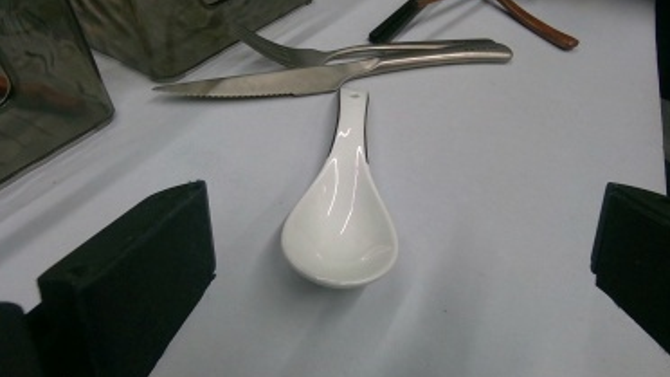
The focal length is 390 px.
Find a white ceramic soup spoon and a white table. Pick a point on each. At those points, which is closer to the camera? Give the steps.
White ceramic soup spoon: at (339, 224), depth: about 15.5 cm
White table: at (488, 204), depth: about 18.7 cm
Depths: 15.5 < 18.7
Answer: white ceramic soup spoon
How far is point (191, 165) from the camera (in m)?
0.180
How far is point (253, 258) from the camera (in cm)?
15.3
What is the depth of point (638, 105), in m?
0.264
